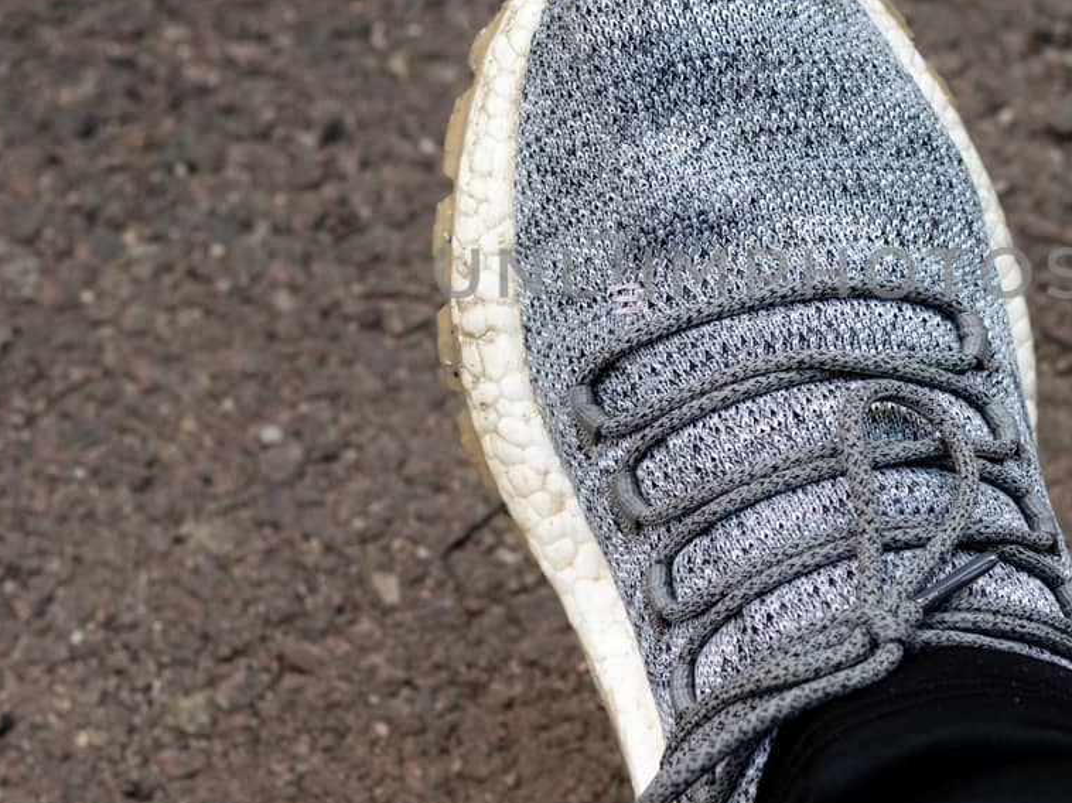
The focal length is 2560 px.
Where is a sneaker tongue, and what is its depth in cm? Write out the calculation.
Location: (779, 409)
Edge pixels: (604, 405), (956, 331)
Span in the image = √((956 − 604)² + (405 − 331)²) = 360 px
Physical span ≈ 6.8 cm
Depth = focal length × physical span ÷ span in the image = 2560 × 6.8 ÷ 360 = 48.4 cm
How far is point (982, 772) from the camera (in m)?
0.398
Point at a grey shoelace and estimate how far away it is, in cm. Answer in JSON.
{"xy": [864, 544], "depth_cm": 44.0}
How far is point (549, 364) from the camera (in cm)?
50.5
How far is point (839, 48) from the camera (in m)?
0.529
